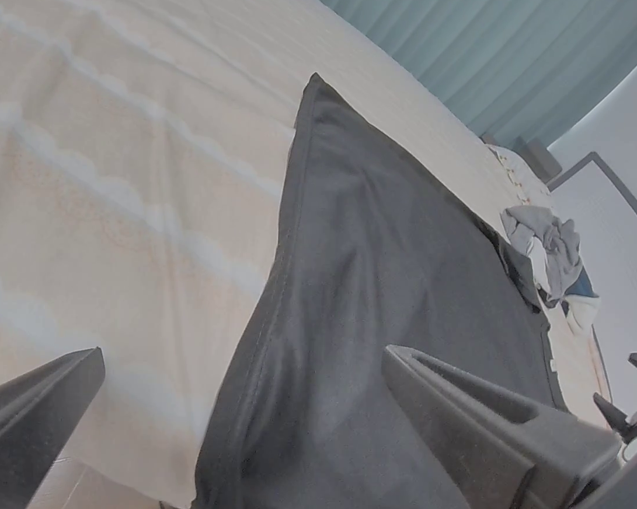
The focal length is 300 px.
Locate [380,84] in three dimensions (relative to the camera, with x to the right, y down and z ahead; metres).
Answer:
(0.161, -0.383, 0.645)

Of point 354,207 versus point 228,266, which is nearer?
point 228,266

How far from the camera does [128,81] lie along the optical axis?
0.546 feet

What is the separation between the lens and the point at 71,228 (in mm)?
109

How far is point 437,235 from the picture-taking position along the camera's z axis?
35.8 cm

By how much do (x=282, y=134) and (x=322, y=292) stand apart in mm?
149

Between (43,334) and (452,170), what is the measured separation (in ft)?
2.268

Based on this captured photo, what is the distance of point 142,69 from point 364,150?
0.805 feet

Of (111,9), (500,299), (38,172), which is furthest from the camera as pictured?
(500,299)

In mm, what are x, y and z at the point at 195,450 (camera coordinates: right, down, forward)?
(-47, 87, 114)

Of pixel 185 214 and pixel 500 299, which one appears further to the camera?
pixel 500 299

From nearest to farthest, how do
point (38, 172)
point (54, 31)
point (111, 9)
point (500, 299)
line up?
point (38, 172) < point (54, 31) < point (111, 9) < point (500, 299)

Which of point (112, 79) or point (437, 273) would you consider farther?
point (437, 273)

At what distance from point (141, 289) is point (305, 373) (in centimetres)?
9.4

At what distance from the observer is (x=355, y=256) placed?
0.232 m

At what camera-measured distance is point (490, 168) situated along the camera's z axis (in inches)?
42.36

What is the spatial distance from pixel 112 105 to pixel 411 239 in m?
0.287

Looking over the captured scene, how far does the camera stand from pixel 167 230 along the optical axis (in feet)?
0.472

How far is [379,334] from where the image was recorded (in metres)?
0.211

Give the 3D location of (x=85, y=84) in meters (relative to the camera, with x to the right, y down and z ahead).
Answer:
(-0.150, -0.111, 0.139)

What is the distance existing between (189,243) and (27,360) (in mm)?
95

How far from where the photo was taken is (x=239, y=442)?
122 mm

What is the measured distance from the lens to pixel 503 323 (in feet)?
1.273
